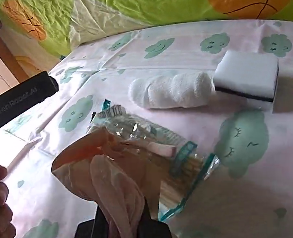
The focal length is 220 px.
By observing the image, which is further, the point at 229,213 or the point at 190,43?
the point at 190,43

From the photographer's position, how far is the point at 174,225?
0.132m

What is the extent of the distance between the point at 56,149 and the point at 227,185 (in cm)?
19.3

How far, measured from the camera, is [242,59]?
0.194m

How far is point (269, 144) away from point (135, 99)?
0.442 feet

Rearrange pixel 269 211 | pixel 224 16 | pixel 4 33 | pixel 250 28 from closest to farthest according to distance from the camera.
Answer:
pixel 269 211 → pixel 250 28 → pixel 224 16 → pixel 4 33

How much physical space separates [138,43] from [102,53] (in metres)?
0.082

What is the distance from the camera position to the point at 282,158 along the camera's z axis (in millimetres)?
138

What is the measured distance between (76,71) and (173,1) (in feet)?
0.726

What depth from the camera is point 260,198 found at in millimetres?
124

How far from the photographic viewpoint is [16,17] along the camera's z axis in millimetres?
515

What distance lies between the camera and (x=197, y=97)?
0.622 feet

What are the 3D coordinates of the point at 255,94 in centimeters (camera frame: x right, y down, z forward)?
(9.2, -2.2, 17.2)

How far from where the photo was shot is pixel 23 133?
31.2 centimetres

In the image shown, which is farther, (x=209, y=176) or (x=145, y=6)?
(x=145, y=6)

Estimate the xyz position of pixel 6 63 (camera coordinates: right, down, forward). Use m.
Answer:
(-0.470, -0.205, 0.636)

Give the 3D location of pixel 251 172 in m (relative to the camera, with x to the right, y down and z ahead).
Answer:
(0.075, 0.035, 0.140)

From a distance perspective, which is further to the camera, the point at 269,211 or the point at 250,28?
the point at 250,28

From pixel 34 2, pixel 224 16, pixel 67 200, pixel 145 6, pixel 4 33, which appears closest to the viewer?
pixel 67 200

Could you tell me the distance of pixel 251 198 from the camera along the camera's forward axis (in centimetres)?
12.6

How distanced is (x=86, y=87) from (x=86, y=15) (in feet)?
0.694

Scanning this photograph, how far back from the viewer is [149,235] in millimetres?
80
